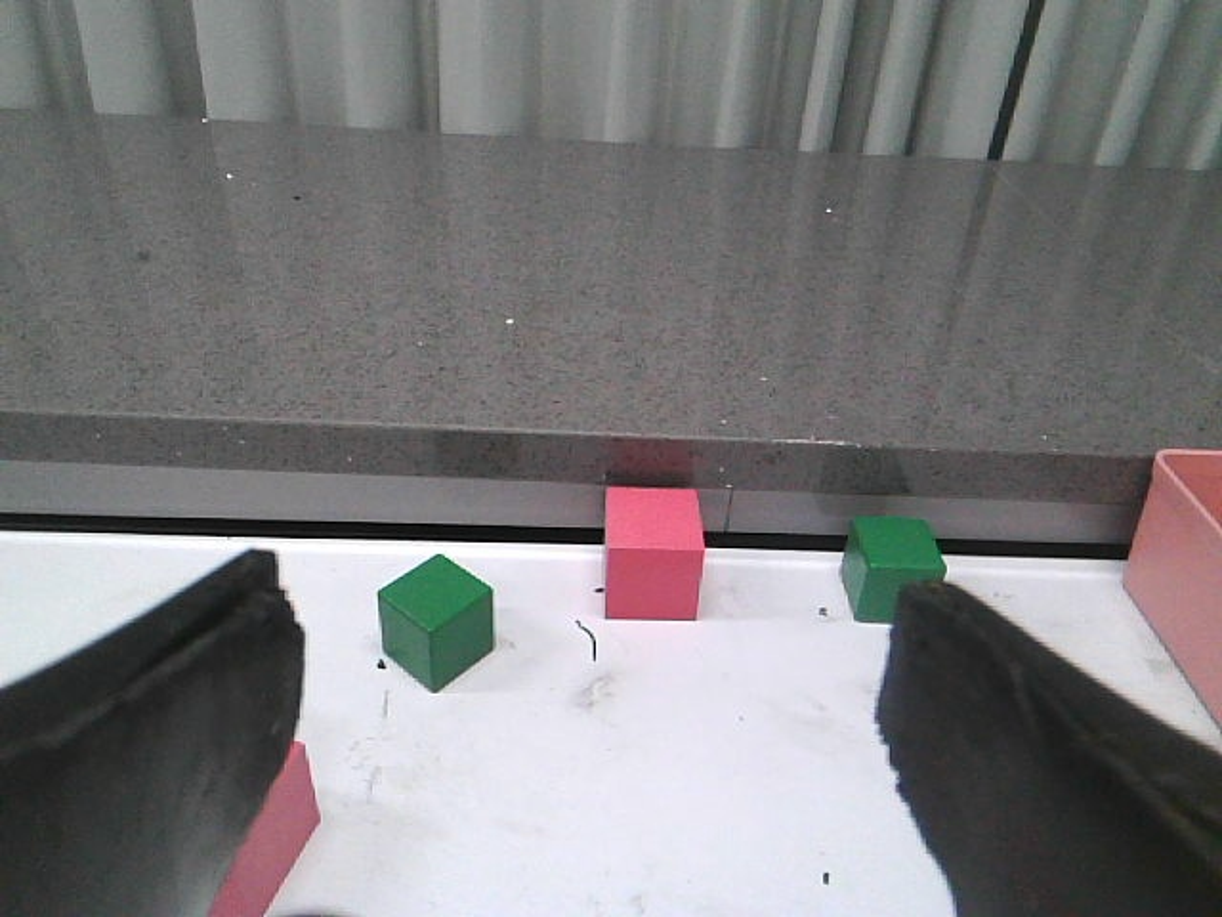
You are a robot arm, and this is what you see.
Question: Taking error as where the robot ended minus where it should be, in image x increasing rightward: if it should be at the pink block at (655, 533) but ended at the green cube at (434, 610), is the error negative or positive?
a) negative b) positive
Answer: a

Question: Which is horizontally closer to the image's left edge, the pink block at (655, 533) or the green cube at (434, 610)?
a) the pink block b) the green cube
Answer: b

